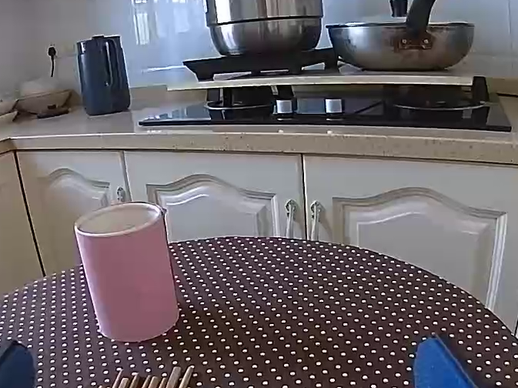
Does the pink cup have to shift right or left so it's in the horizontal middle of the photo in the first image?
Right
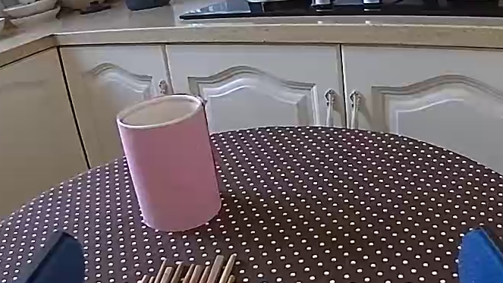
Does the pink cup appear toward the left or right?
Left
